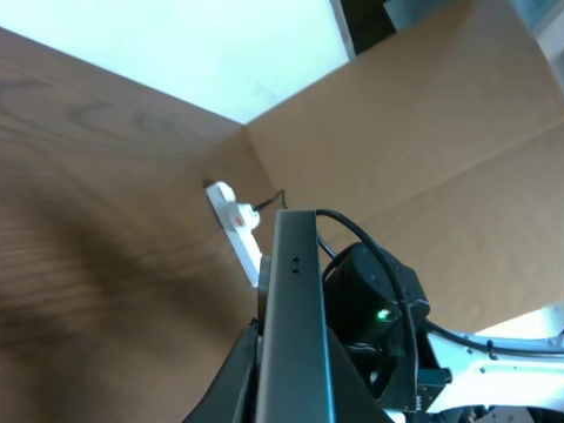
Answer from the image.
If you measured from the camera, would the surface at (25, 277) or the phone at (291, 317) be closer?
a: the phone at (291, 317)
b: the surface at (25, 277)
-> a
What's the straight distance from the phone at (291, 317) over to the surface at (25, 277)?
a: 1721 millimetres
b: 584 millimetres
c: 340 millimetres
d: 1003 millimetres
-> c
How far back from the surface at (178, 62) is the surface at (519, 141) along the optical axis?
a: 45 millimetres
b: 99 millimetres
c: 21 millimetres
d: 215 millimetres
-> d
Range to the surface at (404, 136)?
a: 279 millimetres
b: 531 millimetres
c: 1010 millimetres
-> c
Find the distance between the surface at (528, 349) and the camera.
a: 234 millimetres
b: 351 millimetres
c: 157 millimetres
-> b
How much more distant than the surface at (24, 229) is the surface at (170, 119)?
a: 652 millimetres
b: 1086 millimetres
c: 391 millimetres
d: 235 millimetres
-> c
